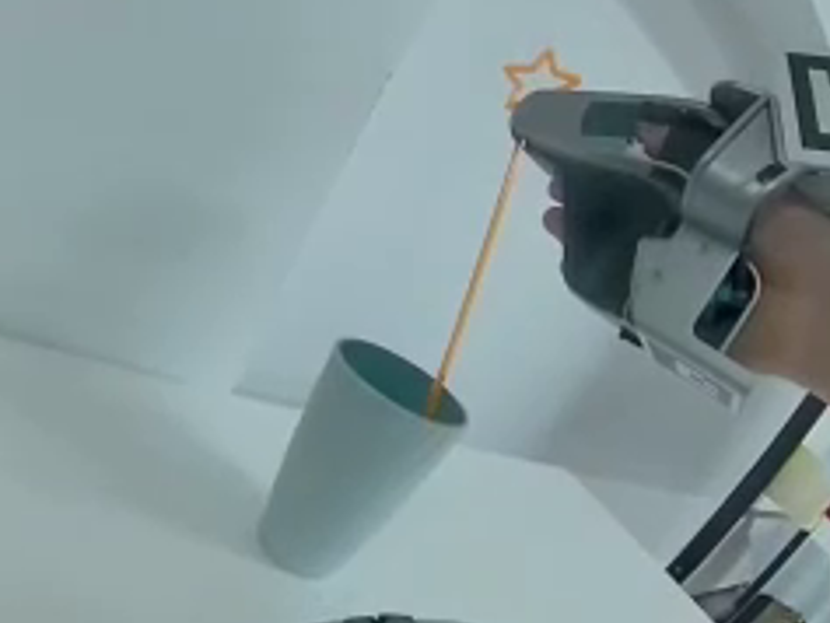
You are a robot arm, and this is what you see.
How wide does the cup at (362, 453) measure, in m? 0.061 m
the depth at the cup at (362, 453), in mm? 241 mm
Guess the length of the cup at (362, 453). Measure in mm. 129 mm
